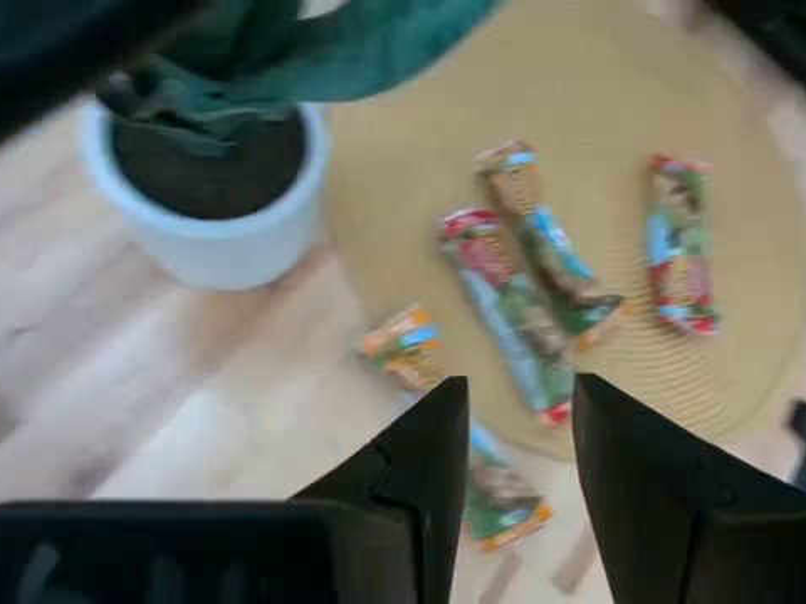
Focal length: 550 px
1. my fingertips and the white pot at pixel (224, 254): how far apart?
18.2 cm
